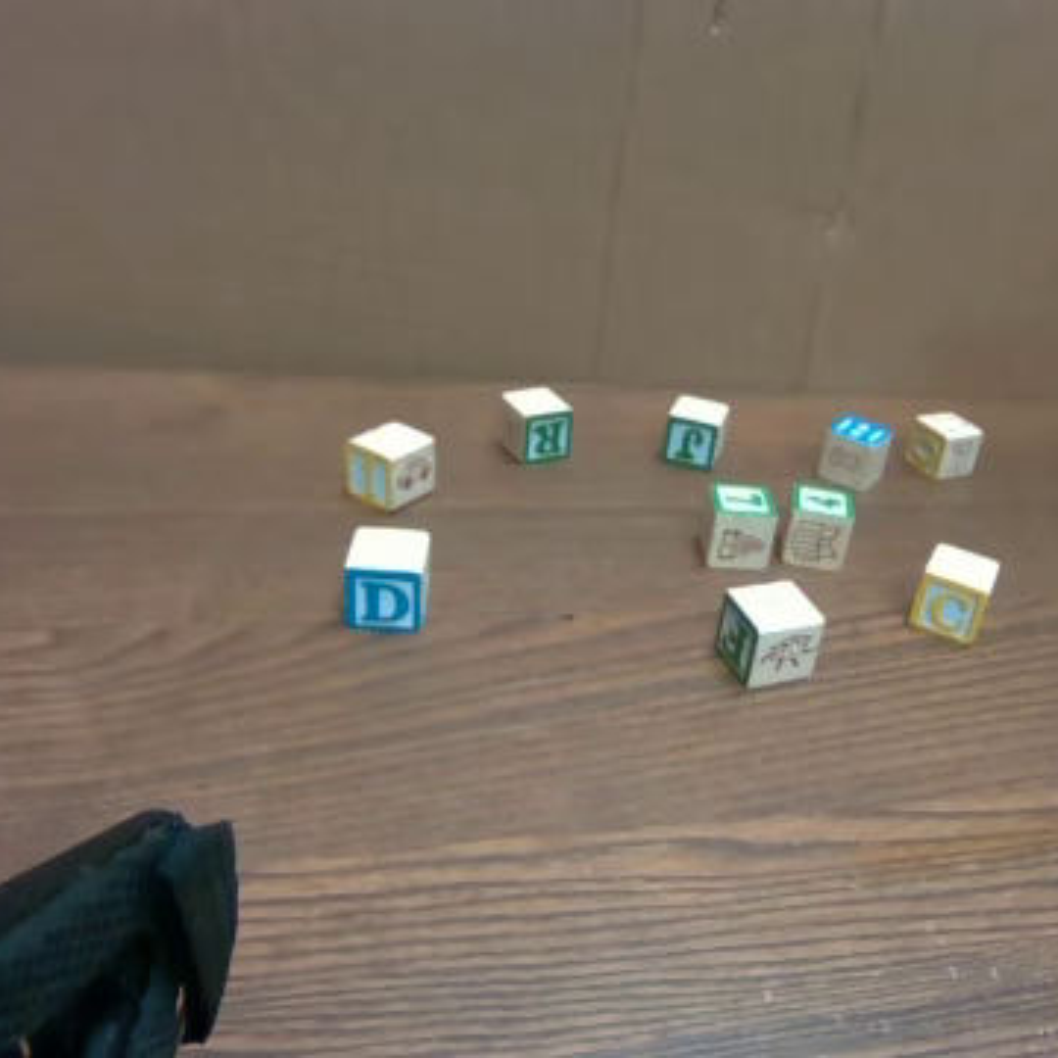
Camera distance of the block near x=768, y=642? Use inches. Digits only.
14.7
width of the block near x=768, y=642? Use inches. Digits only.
1.6
